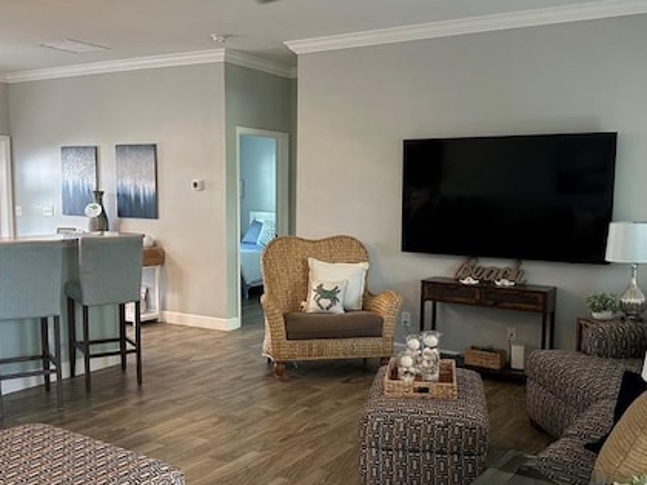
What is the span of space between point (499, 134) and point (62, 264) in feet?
11.4

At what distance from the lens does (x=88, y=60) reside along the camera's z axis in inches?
282

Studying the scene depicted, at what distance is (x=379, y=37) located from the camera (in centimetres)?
560

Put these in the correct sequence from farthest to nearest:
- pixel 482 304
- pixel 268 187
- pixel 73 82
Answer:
1. pixel 268 187
2. pixel 73 82
3. pixel 482 304

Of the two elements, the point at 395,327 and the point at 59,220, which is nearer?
the point at 395,327

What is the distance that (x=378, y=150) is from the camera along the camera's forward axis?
18.9 ft

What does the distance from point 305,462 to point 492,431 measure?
1.20m

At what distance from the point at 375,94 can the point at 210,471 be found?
3567 millimetres

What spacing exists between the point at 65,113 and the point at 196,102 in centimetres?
198

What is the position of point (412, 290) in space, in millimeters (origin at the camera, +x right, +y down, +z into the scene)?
(772, 417, 5634)

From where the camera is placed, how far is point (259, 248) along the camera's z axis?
355 inches

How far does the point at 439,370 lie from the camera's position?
3469 mm

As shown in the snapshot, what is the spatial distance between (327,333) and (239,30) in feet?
8.76

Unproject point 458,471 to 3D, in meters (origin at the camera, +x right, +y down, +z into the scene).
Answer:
(0.61, 1.05, 2.92)

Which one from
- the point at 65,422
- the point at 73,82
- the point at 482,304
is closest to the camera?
the point at 65,422

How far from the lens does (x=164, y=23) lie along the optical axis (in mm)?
5412

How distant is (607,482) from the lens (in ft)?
6.31

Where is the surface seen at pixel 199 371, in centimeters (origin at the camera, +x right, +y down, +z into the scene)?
(-100, 105, 528)

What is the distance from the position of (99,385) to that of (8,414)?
743 mm

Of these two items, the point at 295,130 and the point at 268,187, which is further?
the point at 268,187

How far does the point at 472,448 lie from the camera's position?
2896 mm

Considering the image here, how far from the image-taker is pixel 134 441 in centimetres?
381

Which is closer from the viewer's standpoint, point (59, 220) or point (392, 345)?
point (392, 345)
